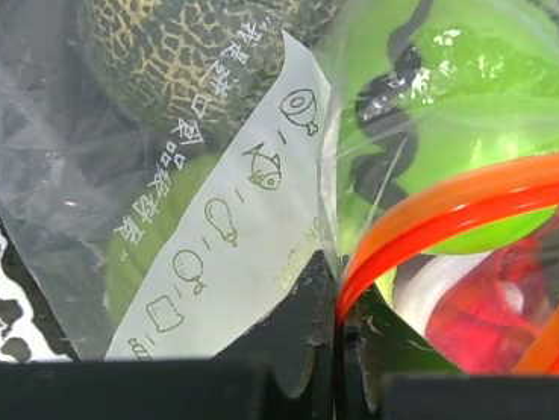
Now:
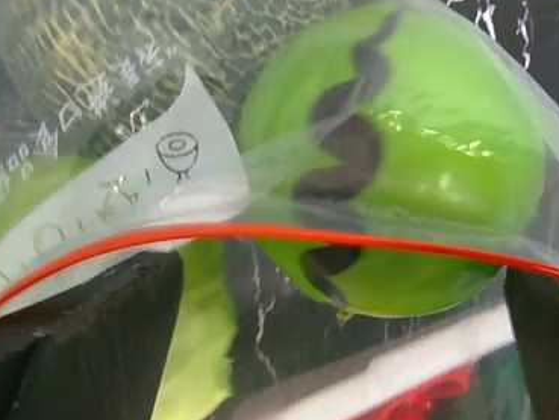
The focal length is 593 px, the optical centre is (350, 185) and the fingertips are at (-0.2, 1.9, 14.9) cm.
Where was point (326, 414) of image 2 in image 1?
[448, 272]
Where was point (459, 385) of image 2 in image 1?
out of view
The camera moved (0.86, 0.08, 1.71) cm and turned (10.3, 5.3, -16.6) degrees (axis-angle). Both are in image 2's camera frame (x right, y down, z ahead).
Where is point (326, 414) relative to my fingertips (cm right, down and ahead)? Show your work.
Same point in image 1: (448, 272)
Lens distortion: small
Without the rotation = (448, 272) rotated by (-10.3, -5.3, 16.6) degrees = (351, 400)
Disparity in x = 351 - 326 = 25 px
Pixels from centre = 351 - 350 = 1 px
Depth = (focal length × move right - pixels from centre × move ahead) / disparity = (593 × 0.86 - 1 × 1.71) / 25 = (509.98 - 1.71) / 25 = 508.27 / 25 = 20.3 cm
Right of the camera = (x - centre x) × depth / focal length = (326 - 350) × 20.3 / 593 = -0.8 cm
Down from the camera = (y - centre y) × depth / focal length = (414 - 185) × 20.3 / 593 = 7.8 cm
From the fingertips = (right, down, depth) - fingertips = (-0.8, 7.8, 20.3) - (-0.2, 1.9, 14.9) = (-0.6, 5.9, 5.4) cm
Between the fingers? no
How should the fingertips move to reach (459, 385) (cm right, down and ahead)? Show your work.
Same point in image 1: out of view, so can't triangulate
Estimated depth ≈ 26.6 cm
Right of the camera = (x - centre x) × depth / focal length = (459 - 350) × 26.6 / 593 = 4.9 cm
Down from the camera = (y - centre y) × depth / focal length = (385 - 185) × 26.6 / 593 = 9.0 cm
From the fingertips = (right, down, depth) - fingertips = (4.9, 9.0, 26.6) - (-0.2, 1.9, 14.9) = (5.1, 7.1, 11.7) cm
Between the fingers? no
